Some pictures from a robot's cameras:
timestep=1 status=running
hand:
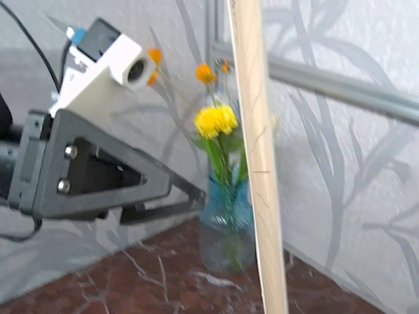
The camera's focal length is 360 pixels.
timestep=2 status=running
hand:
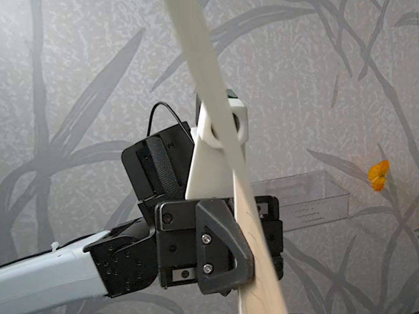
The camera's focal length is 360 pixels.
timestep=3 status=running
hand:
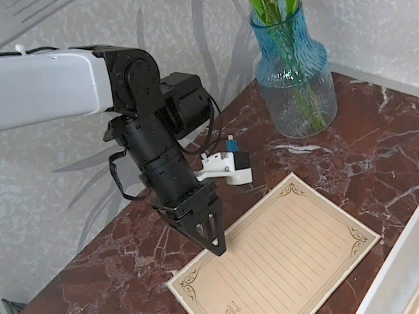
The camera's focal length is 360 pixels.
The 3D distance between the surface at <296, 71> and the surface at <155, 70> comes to 23.6 centimetres.
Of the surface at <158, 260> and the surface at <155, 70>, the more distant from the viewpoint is the surface at <158, 260>.
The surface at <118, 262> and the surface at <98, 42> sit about 34.2 centimetres from each other.
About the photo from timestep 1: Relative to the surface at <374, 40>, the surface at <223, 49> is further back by 27.0 centimetres.
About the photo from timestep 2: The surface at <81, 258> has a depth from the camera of 38.9 centimetres.
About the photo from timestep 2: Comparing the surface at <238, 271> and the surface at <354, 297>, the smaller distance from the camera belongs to the surface at <238, 271>.
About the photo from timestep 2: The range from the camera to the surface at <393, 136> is 81.9 centimetres.
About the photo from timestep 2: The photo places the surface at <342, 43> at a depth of 78.5 centimetres.
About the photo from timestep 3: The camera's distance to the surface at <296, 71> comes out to 57.1 centimetres.
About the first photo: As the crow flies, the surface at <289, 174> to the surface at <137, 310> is 41.5 centimetres.
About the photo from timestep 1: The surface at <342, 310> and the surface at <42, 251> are 62.3 centimetres apart.
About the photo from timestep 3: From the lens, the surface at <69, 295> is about 65.0 centimetres away.
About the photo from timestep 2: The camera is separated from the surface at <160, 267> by 28.8 centimetres.
